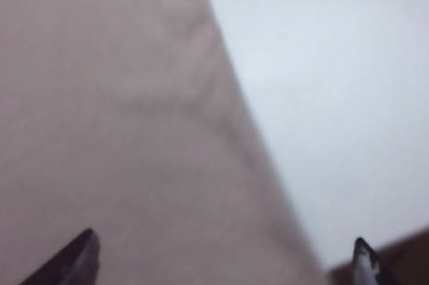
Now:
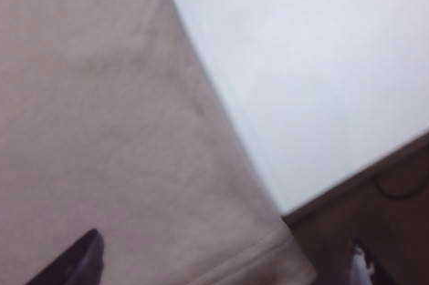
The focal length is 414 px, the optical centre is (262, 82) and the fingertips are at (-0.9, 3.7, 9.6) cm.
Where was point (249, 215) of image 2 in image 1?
[292, 267]
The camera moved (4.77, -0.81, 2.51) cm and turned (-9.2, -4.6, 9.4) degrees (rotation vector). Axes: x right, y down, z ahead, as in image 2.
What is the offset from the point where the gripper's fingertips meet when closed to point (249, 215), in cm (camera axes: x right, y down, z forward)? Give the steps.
Match in image 1: (292, 267)
Lens distortion: small
With the camera's turn undone = (292, 267) rotated by (9.2, 4.6, -9.4) degrees = (346, 184)
Shift in x = 346 − 249 = 97 px
Pixels from centre = 346 − 262 = 84 px
Depth = (focal length × move right − pixels from centre × move ahead) / shift = (414 × 4.77 − 84 × 2.51) / 97 = (1974.78 − 210.84) / 97 = 1763.94 / 97 = 18.2 cm
Right of the camera = (x − centre x) × depth / focal length = (249 − 262) × 18.2 / 414 = -0.6 cm
Down from the camera = (y − centre y) × depth / focal length = (215 − 82) × 18.2 / 414 = 5.8 cm
From the fingertips = (right, down, depth) − fingertips = (-0.6, 5.8, 18.2) − (-0.9, 3.7, 9.6) = (0.3, 2.1, 8.6) cm
If I closed now, would that point be between the fingertips? no
